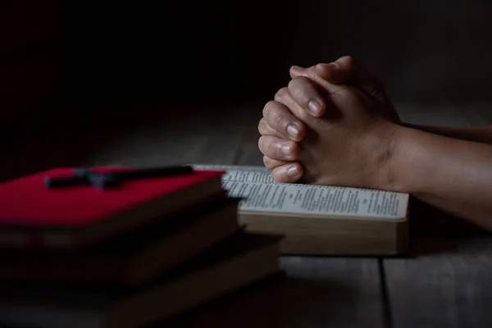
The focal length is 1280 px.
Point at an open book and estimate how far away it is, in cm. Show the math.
Location: (319, 214)
Endpoints: (194, 166), (406, 234)
Size in the image = √((406 − 194)² + (234 − 166)²) = 223 px
Actual size ≈ 17.0 cm
Depth = focal length × actual size / size in the image = 1280 × 17.0 / 223 = 97.6 cm
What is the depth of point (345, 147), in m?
1.119
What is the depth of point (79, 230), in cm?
75.8
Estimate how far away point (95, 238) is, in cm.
76.8
